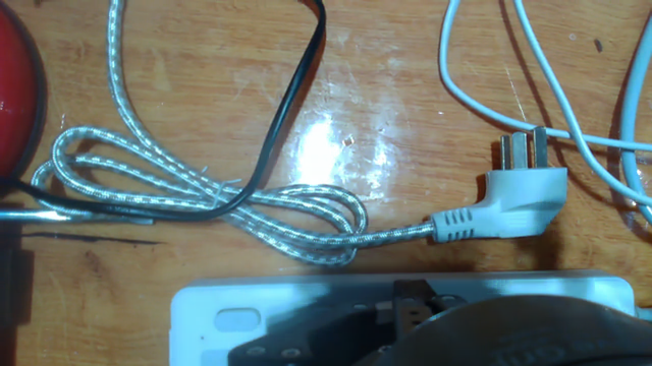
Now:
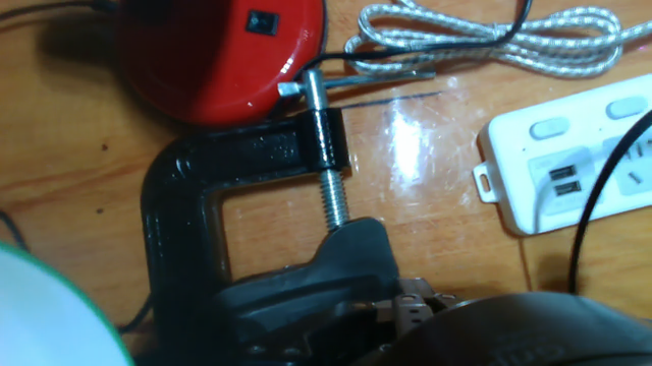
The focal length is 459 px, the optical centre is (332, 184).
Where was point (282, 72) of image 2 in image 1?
out of view
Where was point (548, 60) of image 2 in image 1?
[280, 239]
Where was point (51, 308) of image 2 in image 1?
out of view
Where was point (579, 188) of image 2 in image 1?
out of view
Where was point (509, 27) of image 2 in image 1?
[238, 194]
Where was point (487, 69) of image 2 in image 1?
[217, 227]
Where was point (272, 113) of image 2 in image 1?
out of view
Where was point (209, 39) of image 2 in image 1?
out of view
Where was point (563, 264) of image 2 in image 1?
out of view
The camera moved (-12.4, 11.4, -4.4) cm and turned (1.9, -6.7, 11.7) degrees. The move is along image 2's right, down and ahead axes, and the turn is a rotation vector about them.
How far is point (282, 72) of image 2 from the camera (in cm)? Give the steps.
Match in image 1: out of view, so can't triangulate
Depth by eye: about 28.5 cm
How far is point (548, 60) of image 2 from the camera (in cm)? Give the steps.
Match in image 1: (280, 239)
Lens distortion: small
Corrected for the turn = (280, 239) rotated by (-1.9, 6.7, -11.7) degrees = (347, 258)
Parallax in x = 347 - 548 = -201 px
Pixels from centre = 347 - 332 = 15 px
Depth = (focal length * move right - pixels from centre * move ahead) / parallax = (459 * (-12.4) - 15 * (-4.4)) / (-201) = (-5691.6 - (-66)) / (-201) = -5625.6 / (-201) = 28.0 cm
